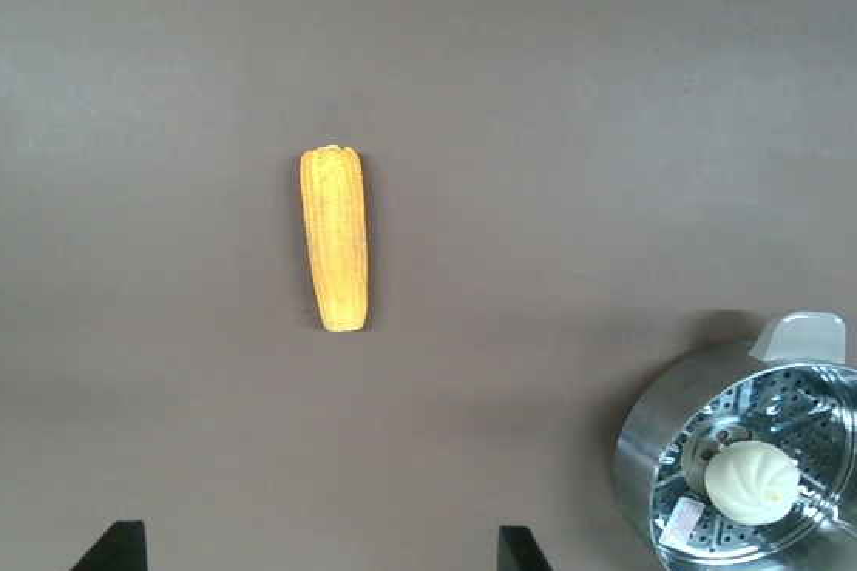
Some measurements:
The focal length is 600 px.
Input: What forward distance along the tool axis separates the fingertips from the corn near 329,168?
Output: ~32.8 cm.
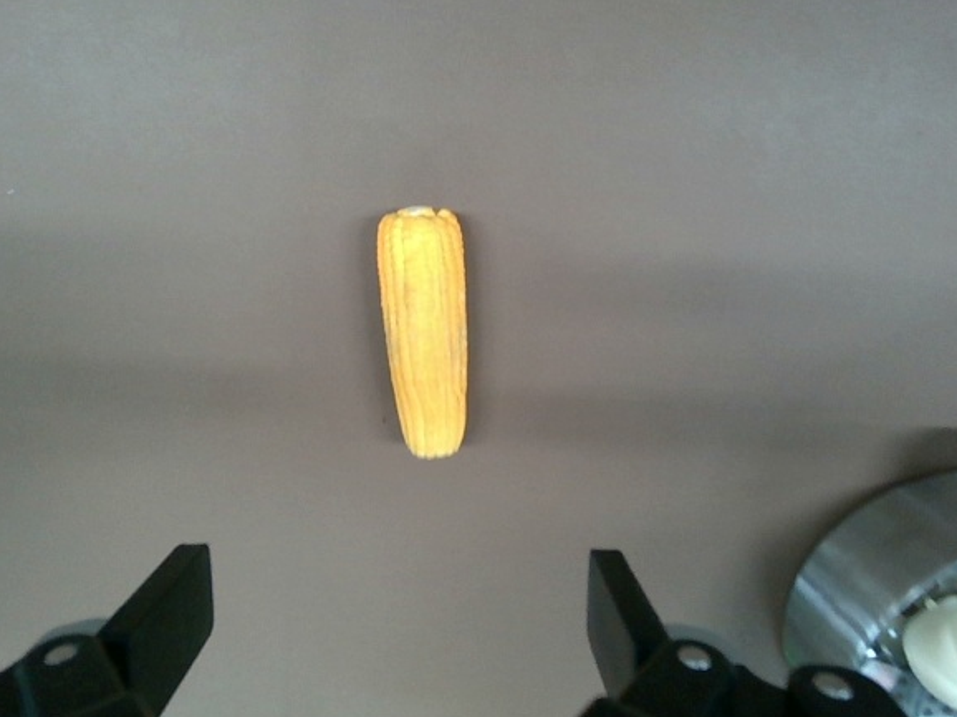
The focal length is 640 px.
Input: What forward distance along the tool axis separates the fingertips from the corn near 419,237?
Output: ~20.7 cm.
